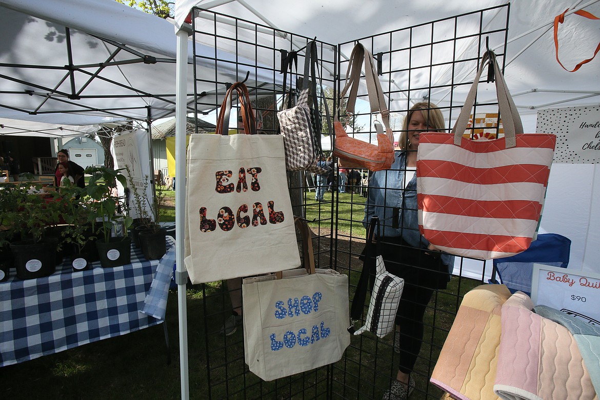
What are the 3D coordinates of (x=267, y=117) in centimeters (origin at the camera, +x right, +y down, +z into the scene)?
(-26, -67, 250)

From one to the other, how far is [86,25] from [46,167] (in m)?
13.8

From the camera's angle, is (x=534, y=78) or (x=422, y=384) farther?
(x=534, y=78)

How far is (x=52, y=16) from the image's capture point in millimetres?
1827

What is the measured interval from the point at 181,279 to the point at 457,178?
106 centimetres

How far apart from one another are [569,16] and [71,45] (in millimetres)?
4140

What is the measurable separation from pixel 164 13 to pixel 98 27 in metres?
8.50

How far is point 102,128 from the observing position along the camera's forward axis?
31.5ft

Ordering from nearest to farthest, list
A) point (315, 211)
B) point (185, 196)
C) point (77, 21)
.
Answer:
point (185, 196)
point (77, 21)
point (315, 211)

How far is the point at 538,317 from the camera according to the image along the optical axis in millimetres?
771

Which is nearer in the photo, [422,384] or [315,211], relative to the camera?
[422,384]

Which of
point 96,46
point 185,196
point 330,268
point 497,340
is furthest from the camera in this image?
point 96,46

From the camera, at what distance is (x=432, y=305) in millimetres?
3297

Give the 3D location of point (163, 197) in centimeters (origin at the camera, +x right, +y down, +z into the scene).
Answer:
(-109, -2, 244)

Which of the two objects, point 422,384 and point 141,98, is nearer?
point 422,384

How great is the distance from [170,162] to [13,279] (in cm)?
667

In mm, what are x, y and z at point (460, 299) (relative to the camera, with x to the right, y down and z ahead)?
(1949, 1207, 3734)

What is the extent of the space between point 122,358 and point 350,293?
204 centimetres

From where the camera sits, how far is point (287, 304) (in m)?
1.24

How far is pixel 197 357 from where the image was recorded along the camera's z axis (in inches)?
97.1

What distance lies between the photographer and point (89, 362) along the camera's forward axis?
2.43m

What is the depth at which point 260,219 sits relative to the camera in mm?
1064

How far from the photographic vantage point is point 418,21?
1.50m
